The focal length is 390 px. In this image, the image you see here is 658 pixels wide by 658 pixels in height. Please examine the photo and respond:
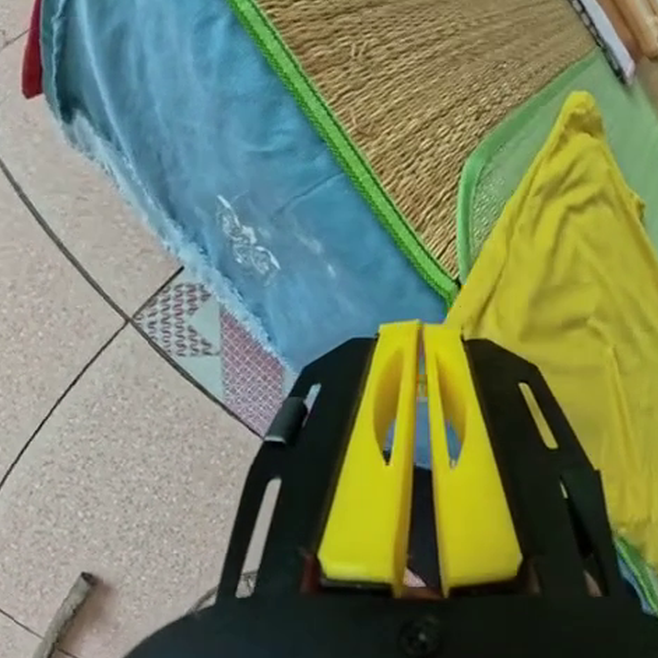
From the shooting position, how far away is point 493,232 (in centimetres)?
28.7

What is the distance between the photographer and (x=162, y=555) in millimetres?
747

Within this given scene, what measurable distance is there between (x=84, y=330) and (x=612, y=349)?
0.875 meters

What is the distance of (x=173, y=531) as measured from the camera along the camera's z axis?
2.496 ft

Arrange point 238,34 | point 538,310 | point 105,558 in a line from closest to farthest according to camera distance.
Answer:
point 238,34
point 538,310
point 105,558

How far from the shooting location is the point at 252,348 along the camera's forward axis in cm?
83.9

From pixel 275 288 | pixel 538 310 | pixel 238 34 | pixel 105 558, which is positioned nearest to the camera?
pixel 238 34

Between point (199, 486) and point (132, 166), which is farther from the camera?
point (199, 486)

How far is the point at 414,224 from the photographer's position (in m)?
0.261

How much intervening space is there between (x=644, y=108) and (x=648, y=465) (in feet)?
2.350

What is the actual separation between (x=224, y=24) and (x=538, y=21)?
1.452 feet

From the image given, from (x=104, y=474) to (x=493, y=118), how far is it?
2.862 ft

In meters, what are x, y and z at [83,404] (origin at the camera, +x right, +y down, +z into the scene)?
(-0.491, 0.139, 0.701)

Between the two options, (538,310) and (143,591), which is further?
(143,591)

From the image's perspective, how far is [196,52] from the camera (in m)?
0.225

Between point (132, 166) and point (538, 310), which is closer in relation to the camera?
point (538, 310)

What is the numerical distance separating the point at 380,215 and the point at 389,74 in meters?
0.115

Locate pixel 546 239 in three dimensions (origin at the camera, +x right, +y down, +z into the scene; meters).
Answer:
(0.194, -0.084, 0.312)

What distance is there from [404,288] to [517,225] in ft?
0.398

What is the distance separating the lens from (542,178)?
0.323m

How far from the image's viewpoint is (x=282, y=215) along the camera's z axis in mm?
289

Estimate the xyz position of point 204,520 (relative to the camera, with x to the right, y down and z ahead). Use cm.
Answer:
(-28.6, 40.4, 78.8)

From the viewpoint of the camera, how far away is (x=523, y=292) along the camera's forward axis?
0.290 meters
